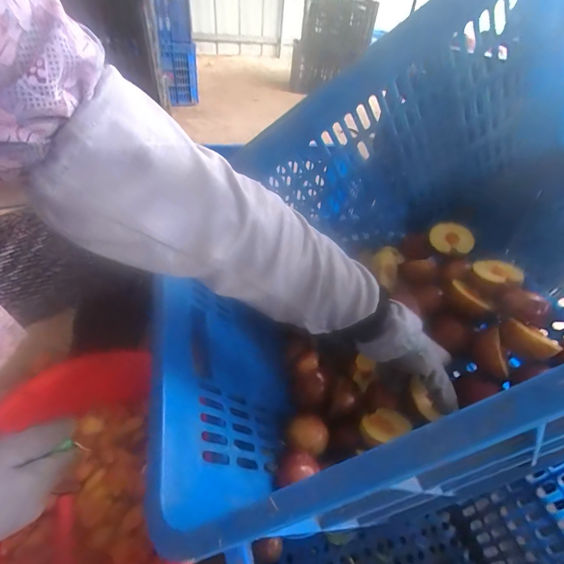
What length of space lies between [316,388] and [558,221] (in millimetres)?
412

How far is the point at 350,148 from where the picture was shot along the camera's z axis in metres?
0.43

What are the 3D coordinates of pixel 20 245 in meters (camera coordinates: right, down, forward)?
(-0.297, -0.041, 0.377)

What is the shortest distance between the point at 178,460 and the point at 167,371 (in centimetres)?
7.2

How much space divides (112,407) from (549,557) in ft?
1.91

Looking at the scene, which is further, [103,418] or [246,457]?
[103,418]

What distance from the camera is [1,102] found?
141 millimetres

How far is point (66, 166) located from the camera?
16.8 cm

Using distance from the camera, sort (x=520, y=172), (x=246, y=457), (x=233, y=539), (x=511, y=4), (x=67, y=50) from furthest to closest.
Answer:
1. (x=520, y=172)
2. (x=511, y=4)
3. (x=246, y=457)
4. (x=233, y=539)
5. (x=67, y=50)

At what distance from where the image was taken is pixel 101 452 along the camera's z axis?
1.431ft

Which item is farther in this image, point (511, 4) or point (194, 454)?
point (511, 4)

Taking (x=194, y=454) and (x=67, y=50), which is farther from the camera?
(x=194, y=454)

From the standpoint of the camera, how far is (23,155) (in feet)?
0.55

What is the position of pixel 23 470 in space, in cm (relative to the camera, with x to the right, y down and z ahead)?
(-18.3, 13.3, 23.5)

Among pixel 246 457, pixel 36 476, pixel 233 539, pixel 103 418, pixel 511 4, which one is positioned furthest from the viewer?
pixel 103 418

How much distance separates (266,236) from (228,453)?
0.19 m

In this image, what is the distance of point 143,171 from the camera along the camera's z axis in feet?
0.61

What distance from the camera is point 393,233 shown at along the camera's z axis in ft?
1.81

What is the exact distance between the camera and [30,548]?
36.5cm

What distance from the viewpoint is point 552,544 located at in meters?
0.39

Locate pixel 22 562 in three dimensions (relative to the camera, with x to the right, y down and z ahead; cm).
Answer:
(-27.8, 30.0, 35.5)

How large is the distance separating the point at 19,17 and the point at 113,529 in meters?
0.48

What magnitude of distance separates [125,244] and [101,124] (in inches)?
2.67
